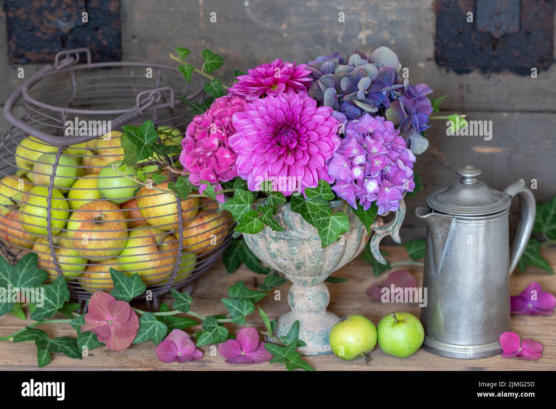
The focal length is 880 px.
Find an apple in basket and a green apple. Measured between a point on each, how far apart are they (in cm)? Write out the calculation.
Apple in basket: pixel (164, 207), depth ≈ 82.7 cm
Green apple: pixel (149, 254), depth ≈ 83.5 cm
Offset in the image plane ≈ 4.7 cm
Depth offset = 83.5 - 82.7 = 0.8 cm
Straight-line distance = √(offset in the image plane² + depth offset²) = √(4.7² + 0.8²) = 4.8 cm
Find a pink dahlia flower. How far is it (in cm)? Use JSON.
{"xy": [284, 142], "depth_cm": 70.5}
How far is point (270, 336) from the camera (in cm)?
81.6
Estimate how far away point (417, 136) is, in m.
0.739
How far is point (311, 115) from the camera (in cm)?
71.1
